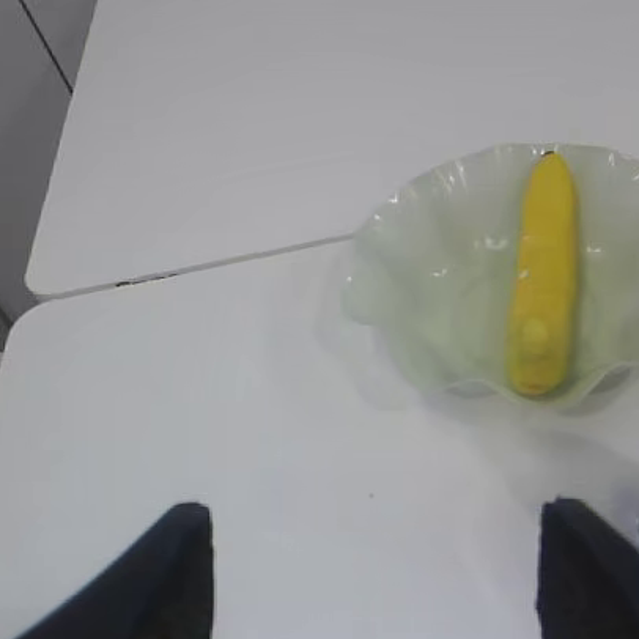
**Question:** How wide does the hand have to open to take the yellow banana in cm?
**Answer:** About 3.5 cm.

